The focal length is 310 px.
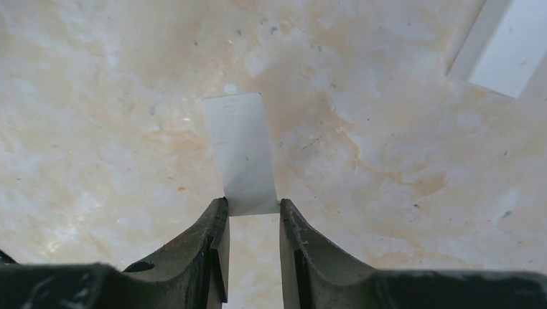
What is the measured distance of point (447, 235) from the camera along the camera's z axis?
0.707 feet

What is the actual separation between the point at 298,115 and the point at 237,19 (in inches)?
2.57

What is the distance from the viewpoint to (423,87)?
18.4 cm

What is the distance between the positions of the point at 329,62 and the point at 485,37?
0.08m

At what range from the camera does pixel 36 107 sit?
0.20 metres

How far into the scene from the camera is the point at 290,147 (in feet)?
0.65

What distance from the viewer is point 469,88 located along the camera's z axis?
0.601ft

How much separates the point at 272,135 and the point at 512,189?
0.16m

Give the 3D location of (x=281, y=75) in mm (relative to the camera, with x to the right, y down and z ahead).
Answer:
(5, -46, 184)

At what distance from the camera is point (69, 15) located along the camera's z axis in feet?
0.58

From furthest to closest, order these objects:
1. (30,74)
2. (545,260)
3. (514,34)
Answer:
(545,260)
(30,74)
(514,34)

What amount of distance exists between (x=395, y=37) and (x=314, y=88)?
0.05 metres

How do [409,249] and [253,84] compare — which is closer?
[253,84]

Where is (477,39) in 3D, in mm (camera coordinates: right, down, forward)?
(105, -59, 163)

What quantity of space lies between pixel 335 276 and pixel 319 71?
14.0 cm

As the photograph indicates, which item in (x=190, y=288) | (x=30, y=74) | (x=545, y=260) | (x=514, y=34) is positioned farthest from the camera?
(x=545, y=260)

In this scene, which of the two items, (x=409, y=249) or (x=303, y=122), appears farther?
(x=409, y=249)

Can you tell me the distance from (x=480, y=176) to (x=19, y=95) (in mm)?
300

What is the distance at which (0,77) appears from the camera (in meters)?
0.19

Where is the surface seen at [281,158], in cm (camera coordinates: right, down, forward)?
(0.5, 0.2, 20.1)

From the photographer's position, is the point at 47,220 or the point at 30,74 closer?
the point at 30,74

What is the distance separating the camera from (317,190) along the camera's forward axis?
20.7 centimetres

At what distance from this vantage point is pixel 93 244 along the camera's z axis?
0.748ft
